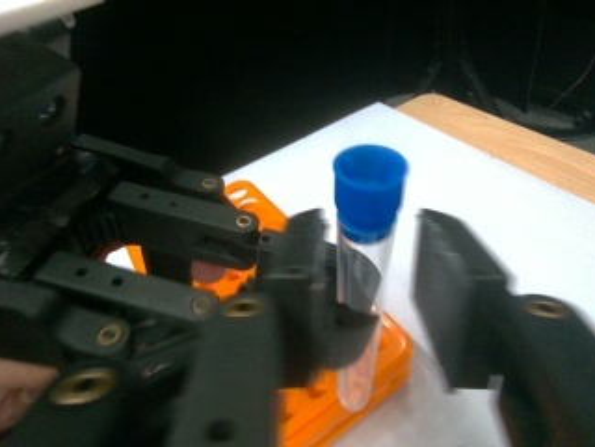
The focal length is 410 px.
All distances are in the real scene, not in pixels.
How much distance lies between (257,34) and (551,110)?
3.493 ft

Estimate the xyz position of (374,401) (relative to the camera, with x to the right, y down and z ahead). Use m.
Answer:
(0.047, 0.108, 0.243)

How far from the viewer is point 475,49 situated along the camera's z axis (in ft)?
4.555

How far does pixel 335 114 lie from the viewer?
1.358 metres

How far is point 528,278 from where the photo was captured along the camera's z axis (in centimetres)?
30.1

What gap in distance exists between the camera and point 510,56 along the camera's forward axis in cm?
131.5

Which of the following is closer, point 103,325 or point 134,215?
point 103,325

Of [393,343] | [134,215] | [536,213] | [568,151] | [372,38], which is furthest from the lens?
[372,38]

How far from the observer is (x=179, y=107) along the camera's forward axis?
1029 mm

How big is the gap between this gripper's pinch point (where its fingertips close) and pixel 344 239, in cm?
1.5

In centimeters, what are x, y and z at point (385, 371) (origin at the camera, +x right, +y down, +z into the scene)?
(5.1, 8.5, 22.8)

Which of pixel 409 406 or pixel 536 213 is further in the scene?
pixel 536 213

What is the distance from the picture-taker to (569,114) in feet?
4.527

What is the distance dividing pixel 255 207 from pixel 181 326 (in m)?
0.262

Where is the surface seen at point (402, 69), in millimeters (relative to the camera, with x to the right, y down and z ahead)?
(389, -566, 1460)

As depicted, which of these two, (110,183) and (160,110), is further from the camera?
(160,110)

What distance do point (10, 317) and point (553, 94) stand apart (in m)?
1.599

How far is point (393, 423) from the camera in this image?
0.817 feet

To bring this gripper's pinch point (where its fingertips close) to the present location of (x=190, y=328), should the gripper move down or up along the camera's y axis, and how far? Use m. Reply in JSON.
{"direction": "down", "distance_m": 0.021}

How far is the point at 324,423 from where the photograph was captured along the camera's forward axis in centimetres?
21.6

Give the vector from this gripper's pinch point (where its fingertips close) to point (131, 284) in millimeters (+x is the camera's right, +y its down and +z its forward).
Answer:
(-63, 10, 1)

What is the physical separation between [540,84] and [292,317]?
5.163 ft

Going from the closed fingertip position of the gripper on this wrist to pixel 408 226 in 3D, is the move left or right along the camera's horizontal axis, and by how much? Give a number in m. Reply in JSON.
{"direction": "right", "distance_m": 0.087}

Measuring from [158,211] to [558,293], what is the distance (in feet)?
0.946

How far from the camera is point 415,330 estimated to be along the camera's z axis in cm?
29.3

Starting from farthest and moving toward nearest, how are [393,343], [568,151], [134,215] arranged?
1. [568,151]
2. [393,343]
3. [134,215]

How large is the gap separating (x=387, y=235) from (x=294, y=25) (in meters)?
1.183
